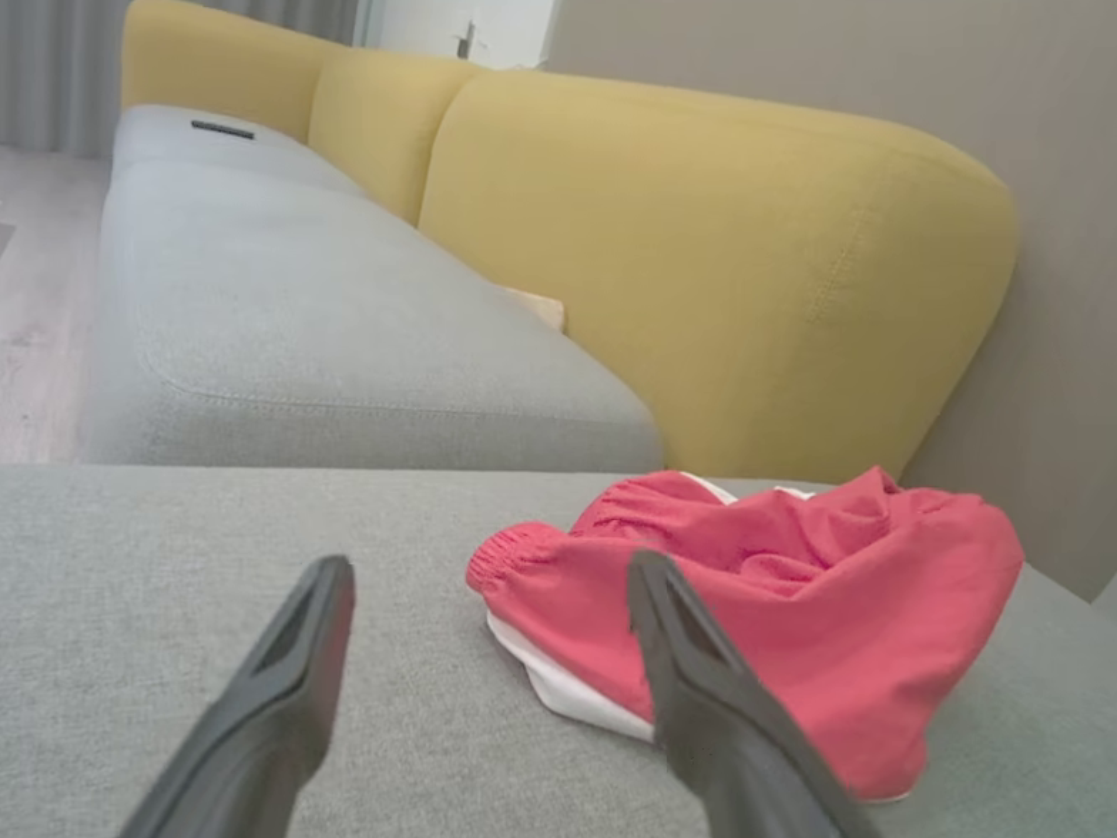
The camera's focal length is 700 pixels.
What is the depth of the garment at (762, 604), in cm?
26.7
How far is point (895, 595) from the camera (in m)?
0.280
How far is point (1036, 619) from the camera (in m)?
0.470
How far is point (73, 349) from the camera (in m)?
1.300
